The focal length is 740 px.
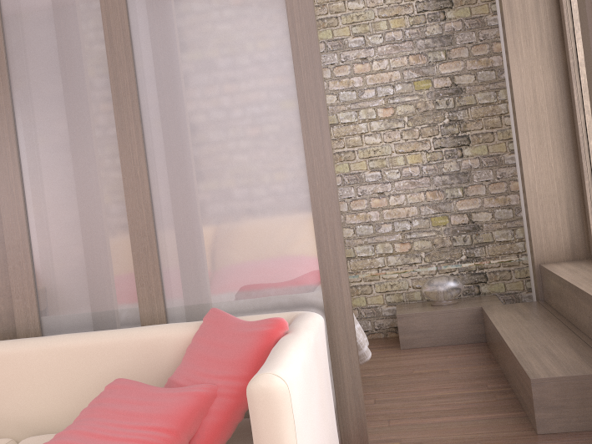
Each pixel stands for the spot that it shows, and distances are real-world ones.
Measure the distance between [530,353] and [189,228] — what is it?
1.86 meters

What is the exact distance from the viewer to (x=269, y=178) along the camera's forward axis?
272cm

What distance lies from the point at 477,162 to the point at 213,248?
10.2ft

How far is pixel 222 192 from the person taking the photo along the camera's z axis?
2.74 metres

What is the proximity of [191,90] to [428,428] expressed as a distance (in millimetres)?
1894

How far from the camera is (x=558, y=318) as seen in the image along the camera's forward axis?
4344 mm

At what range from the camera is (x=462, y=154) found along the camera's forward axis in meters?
5.38

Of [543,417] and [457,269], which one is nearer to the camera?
[543,417]

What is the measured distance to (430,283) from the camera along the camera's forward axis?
205 inches

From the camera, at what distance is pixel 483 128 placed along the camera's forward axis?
5352 millimetres

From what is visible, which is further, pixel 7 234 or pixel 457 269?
pixel 457 269

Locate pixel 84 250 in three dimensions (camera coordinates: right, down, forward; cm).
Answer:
(-83, 11, 288)

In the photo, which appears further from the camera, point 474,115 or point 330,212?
point 474,115

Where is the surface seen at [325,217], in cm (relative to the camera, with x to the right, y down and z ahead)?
(11, -2, 268)

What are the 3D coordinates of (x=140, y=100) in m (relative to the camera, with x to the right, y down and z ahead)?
(-0.59, -0.46, 2.76)

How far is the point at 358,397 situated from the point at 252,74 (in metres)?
1.24

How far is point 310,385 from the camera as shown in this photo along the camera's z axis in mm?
2018

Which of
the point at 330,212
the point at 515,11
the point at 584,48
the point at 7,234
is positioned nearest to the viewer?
the point at 330,212

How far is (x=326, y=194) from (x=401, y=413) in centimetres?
154

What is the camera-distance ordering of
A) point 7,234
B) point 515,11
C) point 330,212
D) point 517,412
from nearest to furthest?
point 330,212
point 7,234
point 517,412
point 515,11

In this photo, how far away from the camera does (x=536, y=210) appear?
4.91 metres

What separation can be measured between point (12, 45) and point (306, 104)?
1202mm

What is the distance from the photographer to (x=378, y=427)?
3.55 metres
